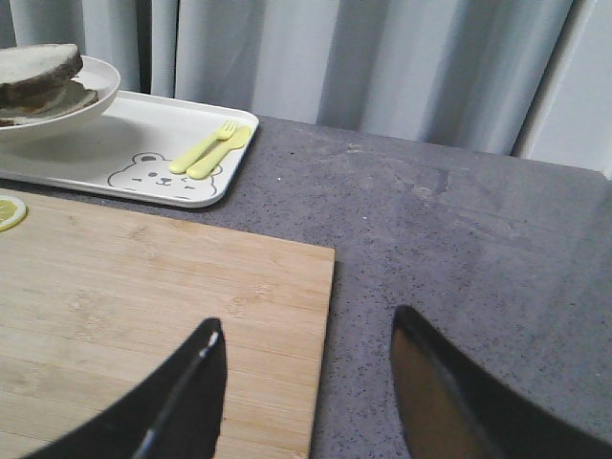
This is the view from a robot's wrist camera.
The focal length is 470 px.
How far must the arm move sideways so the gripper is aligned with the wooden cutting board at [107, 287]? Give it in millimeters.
My estimate is 151 millimeters left.
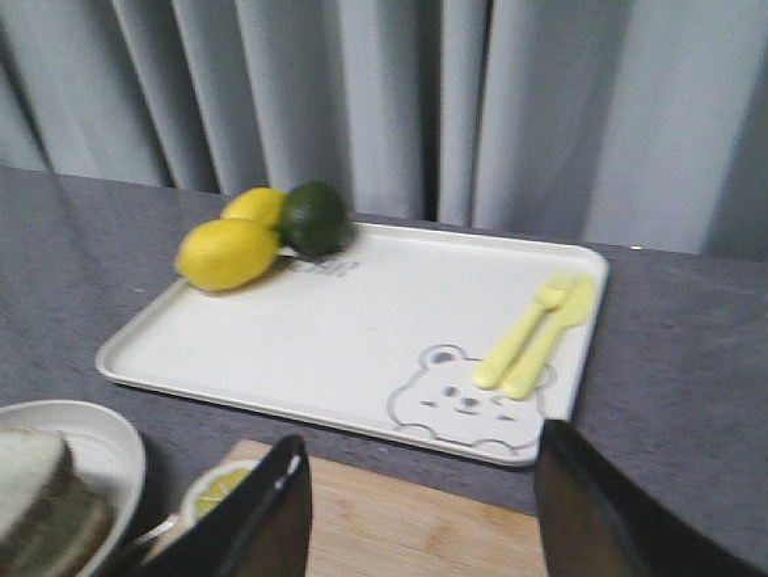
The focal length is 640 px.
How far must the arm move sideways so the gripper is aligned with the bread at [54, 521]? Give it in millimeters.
My estimate is 199 millimeters left.
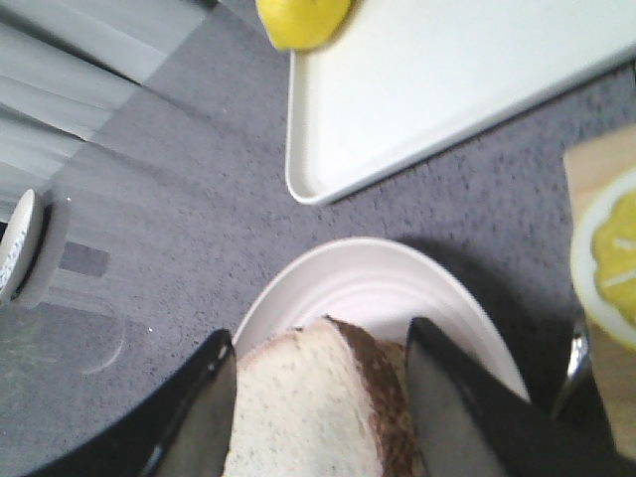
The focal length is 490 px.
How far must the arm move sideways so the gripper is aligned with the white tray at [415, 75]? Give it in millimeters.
My estimate is 53 millimeters right.
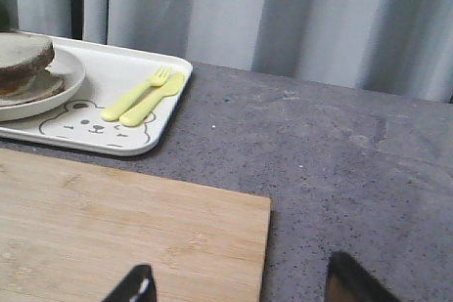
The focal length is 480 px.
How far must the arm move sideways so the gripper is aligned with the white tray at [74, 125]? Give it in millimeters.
My estimate is 179 millimeters left.
